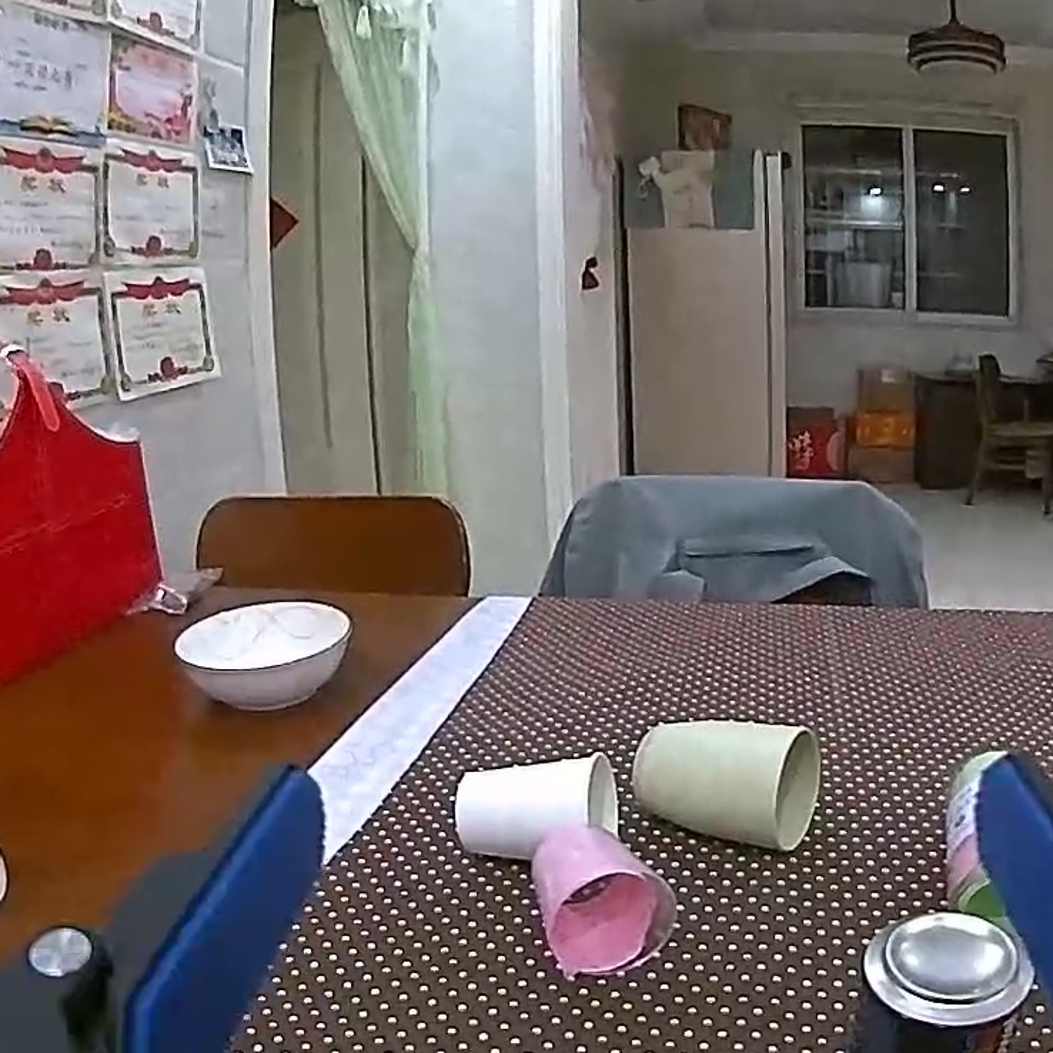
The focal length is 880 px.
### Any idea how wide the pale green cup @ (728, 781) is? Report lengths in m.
Best guess: 0.07 meters.

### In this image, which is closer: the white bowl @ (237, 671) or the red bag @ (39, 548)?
the white bowl

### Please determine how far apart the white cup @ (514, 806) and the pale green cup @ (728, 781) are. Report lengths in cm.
That's roughly 13 centimeters.

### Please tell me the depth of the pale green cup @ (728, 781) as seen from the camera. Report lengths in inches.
The camera is 20 inches from the pale green cup @ (728, 781).

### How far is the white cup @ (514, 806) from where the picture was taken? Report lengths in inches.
20 inches or so.

